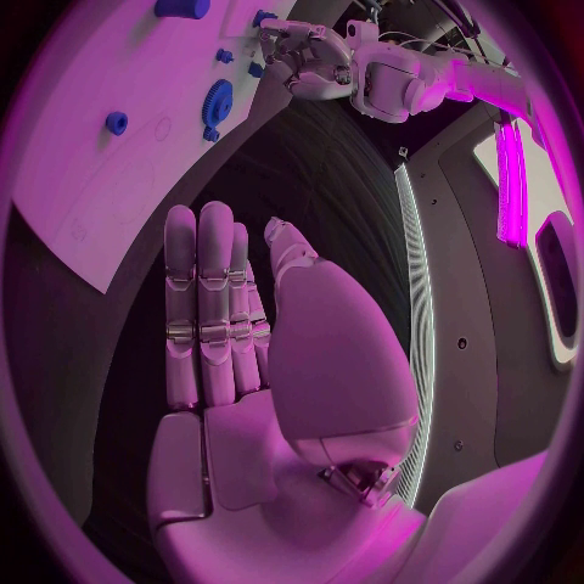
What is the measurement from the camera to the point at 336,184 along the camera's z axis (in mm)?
994

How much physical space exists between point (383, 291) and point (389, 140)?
2.803 metres

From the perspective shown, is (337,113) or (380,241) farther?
(337,113)

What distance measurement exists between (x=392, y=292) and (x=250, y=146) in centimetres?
116.9

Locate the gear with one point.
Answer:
[217,104]

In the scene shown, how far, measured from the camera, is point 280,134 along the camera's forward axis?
2.714 ft

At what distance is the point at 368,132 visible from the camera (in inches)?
85.45

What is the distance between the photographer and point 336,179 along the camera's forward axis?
1016mm

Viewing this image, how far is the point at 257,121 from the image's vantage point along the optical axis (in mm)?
380

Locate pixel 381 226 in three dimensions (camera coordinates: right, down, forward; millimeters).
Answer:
(803, -444, 1213)

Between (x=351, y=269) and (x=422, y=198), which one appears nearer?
(x=351, y=269)

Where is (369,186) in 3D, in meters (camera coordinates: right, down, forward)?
(0.792, -0.812, 1.334)

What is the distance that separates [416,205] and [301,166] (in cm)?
192.6

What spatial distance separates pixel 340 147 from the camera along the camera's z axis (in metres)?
1.256

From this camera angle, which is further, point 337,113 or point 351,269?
point 337,113

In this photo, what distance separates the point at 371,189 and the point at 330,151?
1.767 feet

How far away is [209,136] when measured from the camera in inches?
7.47

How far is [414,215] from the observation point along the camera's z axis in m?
1.617
